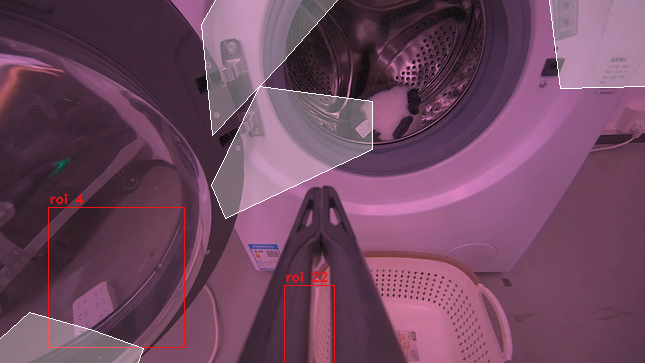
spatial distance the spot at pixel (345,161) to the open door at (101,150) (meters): 0.319
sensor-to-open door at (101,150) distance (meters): 0.225
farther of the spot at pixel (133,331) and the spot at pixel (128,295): spot at pixel (128,295)
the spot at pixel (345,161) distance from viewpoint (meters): 0.422
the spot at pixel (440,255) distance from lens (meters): 0.470
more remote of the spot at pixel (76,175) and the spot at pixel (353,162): spot at pixel (353,162)
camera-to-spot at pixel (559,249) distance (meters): 0.605
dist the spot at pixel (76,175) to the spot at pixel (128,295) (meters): 0.158
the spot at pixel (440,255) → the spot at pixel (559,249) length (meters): 0.409
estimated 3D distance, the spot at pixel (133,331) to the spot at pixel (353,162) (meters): 0.356
